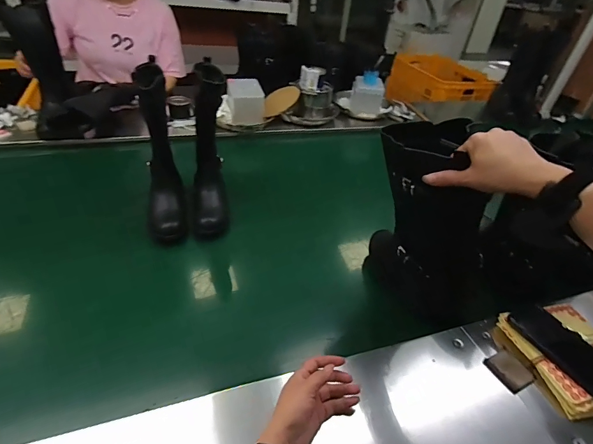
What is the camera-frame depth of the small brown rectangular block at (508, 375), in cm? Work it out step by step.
Opposite edges: (493, 354), (526, 387)
Real size parallel to the image plane ≈ 7.5 cm
Size in pixels = sqrt((526 - 493)^2 + (387 - 354)^2) = 47 px
Focal length ≈ 360 px
Depth = focal length * real size / size in pixels = 360 * 7.5 / 47 = 57.4 cm
